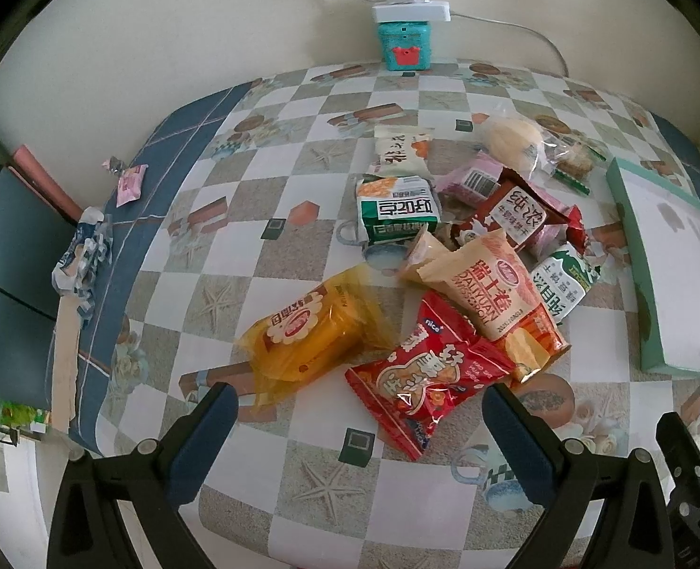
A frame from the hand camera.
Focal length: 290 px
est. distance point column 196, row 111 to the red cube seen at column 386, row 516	not in view
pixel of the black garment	no black garment in view
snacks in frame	true
